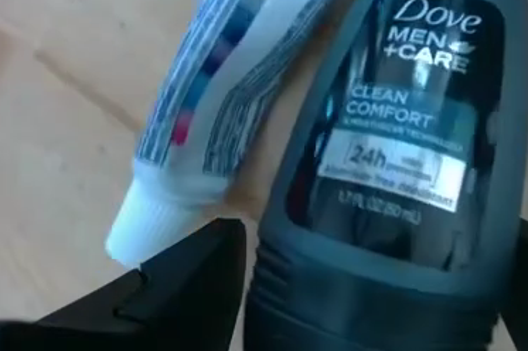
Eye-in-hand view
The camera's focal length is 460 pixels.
Suppose the image is mirrored across its horizontal midline. Is the dark grey roll-on bottle at (408,140) then left or right of centre?

Right.

If the gripper were directly over the white tube at (247,55) but should be over the dark grey roll-on bottle at (408,140), which way should it shift to correct the error, left or right?

Right.

